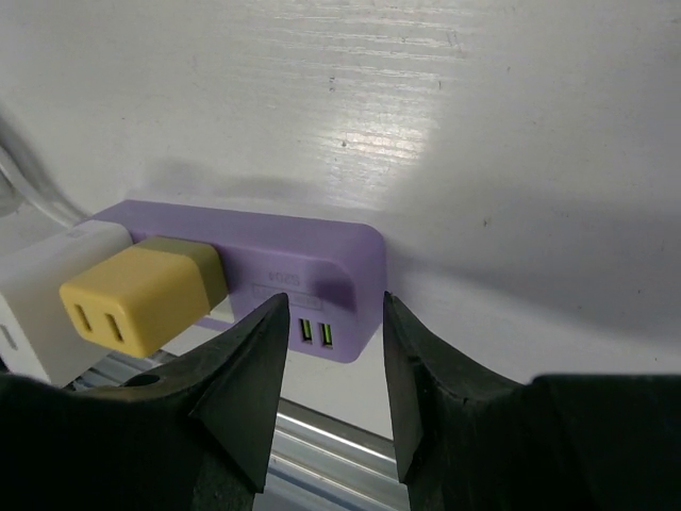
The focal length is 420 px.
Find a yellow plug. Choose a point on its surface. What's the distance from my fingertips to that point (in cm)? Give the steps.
Where the fingertips would meet: pixel (333, 305), depth ≈ 14.9 cm
Yellow plug: pixel (135, 300), depth ≈ 14.0 cm
Ahead = object depth - fingertip depth = 14.0 - 14.9 = -0.9 cm
Right of the fingertips ≈ -6.6 cm
Down from the fingertips ≈ -0.3 cm
Distance = √(ahead² + right² + down²) = √((-0.9)² + (-6.6)² + (-0.3)²) = 6.7 cm
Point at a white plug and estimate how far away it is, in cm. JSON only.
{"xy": [40, 345], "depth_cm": 16.0}
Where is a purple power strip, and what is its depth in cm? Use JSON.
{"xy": [327, 263], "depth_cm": 15.1}
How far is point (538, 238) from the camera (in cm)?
14.4
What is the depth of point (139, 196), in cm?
22.3
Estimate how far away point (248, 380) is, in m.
0.095
